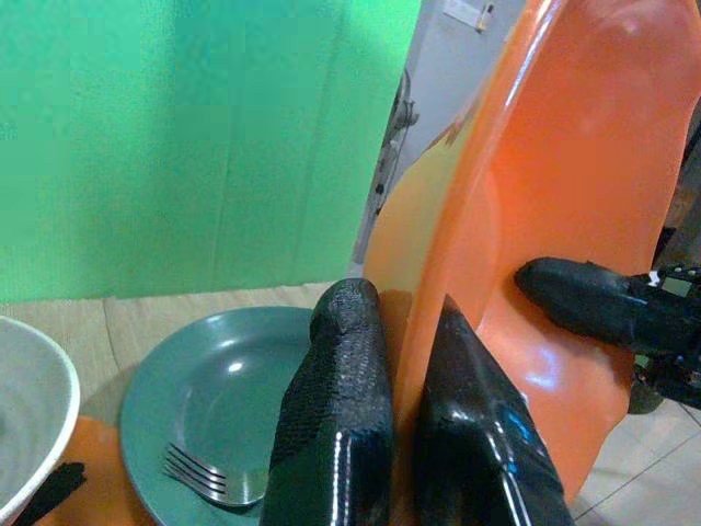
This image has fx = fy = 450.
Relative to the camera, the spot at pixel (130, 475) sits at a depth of 21.8 cm.
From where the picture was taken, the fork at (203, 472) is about 23.9 cm away.
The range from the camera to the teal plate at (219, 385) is 30.7 cm.
